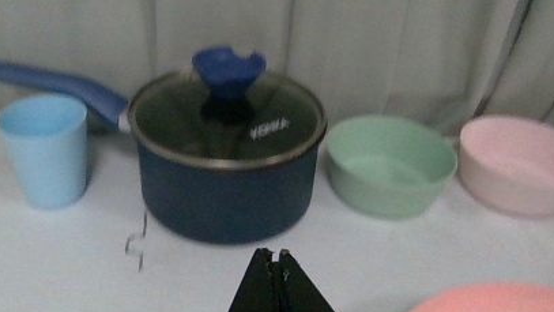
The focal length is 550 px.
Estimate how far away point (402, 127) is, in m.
0.552
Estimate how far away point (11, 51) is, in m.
0.519
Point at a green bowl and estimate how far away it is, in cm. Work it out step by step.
Pixel: (392, 165)
Edge pixels: (328, 167), (455, 167)
Span in pixels = 455 - 328 = 127 px
Physical span ≈ 11.6 cm
Distance from the camera = focal length * physical span / span in pixels = 550 * 11.6 / 127 = 50.2 cm
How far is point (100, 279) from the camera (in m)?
0.426
